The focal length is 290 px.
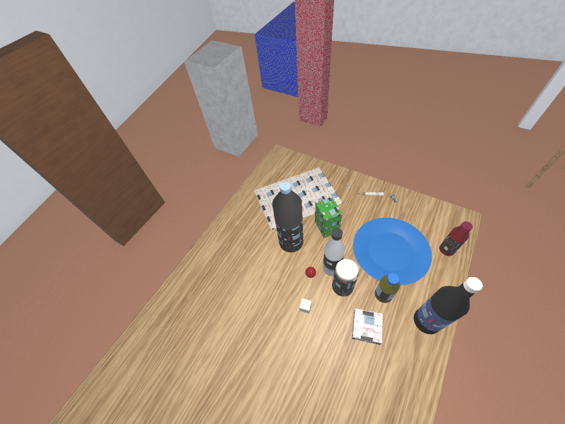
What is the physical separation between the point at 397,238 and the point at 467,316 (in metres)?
1.018

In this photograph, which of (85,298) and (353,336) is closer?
(353,336)

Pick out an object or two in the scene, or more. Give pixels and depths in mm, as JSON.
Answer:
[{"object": "jar", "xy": [345, 277], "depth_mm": 803}, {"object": "box", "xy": [328, 216], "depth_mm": 945}, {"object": "bottle", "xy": [333, 251], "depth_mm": 830}, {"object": "block", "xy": [305, 306], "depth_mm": 876}]

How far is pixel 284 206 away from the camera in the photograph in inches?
32.06

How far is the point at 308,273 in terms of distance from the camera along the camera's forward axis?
36.80 inches

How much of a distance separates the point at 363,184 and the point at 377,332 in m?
0.570

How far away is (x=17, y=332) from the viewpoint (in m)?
1.773

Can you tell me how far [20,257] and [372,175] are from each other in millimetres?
2676

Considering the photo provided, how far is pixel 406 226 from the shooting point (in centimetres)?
102.4

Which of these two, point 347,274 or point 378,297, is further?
point 378,297

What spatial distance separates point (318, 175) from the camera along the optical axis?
1210mm

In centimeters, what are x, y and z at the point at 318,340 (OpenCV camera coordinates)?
(10.5, 37.8, 84.6)

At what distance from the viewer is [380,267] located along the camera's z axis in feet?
3.132

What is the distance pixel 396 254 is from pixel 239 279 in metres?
0.538

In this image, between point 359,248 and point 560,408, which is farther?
point 560,408

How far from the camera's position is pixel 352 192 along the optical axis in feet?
3.761

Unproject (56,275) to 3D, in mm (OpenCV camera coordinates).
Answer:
(-1548, 434, 1979)

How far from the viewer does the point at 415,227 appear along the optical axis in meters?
1.015
